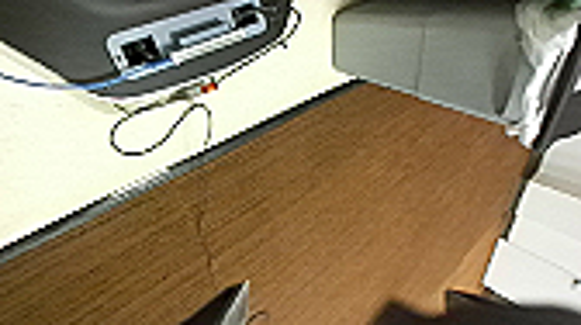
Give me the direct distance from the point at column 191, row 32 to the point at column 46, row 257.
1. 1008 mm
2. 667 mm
2
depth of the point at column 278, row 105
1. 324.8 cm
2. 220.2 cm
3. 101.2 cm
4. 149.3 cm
3
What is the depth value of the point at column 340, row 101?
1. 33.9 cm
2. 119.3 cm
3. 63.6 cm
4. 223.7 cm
2
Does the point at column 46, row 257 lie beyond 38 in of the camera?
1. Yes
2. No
2
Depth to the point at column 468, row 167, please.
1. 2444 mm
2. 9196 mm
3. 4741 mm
1
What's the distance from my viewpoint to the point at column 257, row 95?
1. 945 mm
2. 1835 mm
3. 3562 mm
1
